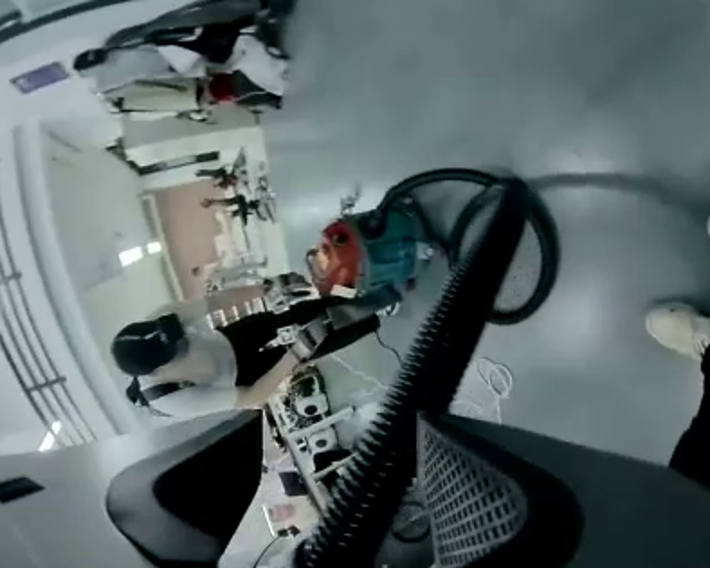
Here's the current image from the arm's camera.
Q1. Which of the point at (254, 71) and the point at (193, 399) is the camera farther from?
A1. The point at (254, 71).

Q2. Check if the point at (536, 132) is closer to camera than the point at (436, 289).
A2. Yep.

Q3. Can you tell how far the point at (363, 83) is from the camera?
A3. 115.1 centimeters.

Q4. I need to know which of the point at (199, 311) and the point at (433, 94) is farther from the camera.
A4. The point at (199, 311).

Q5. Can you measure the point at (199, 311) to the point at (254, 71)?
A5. 191.2 centimeters.

